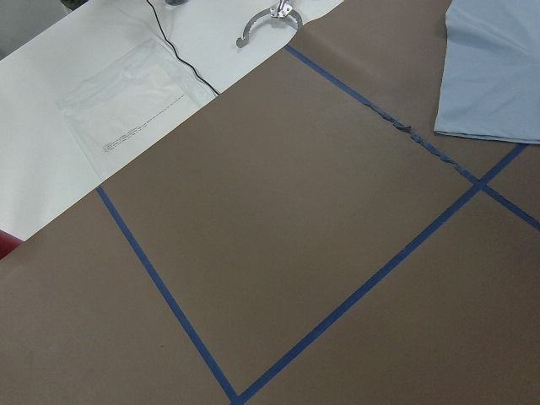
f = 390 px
> camera to the spot at pixel x=515, y=227 distance pls
1: 0.694 m
2: 0.470 m
2
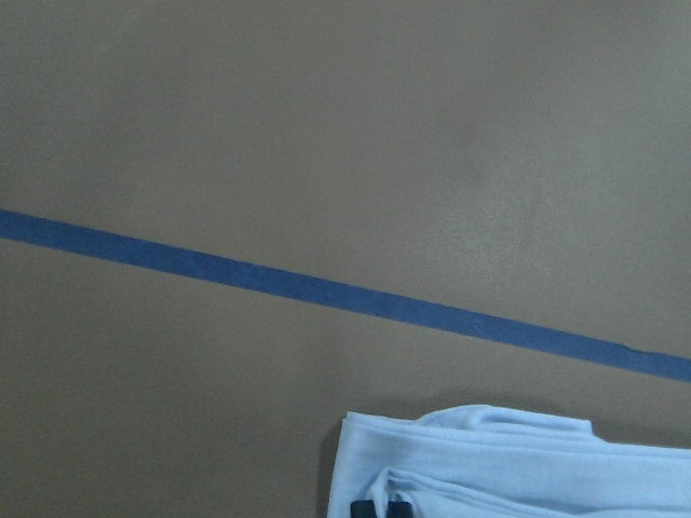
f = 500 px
> camera to the spot at pixel x=139, y=231 distance pls
1: 0.189 m
2: 0.099 m
1
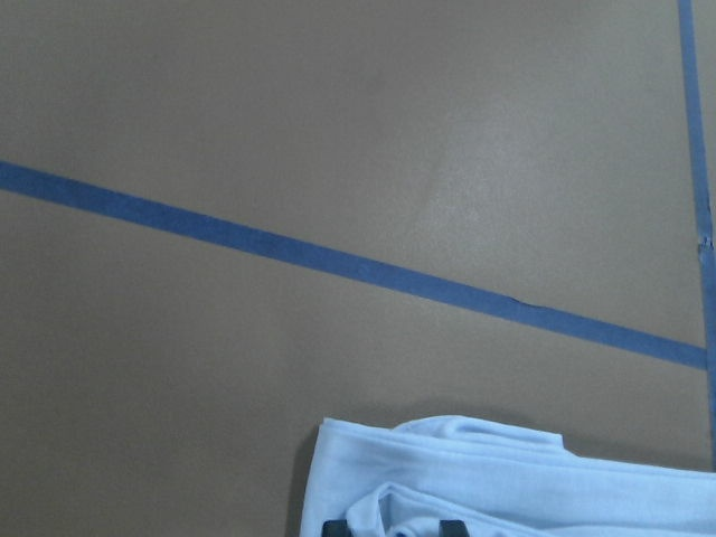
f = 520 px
> camera to the spot at pixel x=140, y=208 distance pls
1: 0.187 m
2: 0.404 m
1
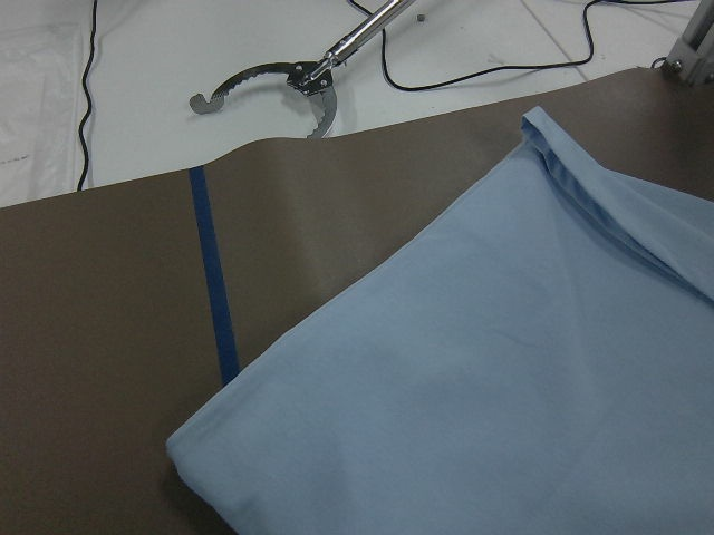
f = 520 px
> camera to the spot at pixel x=266, y=309 distance pls
1: 0.541 m
2: 0.164 m
3: 0.985 m
4: 0.298 m
4
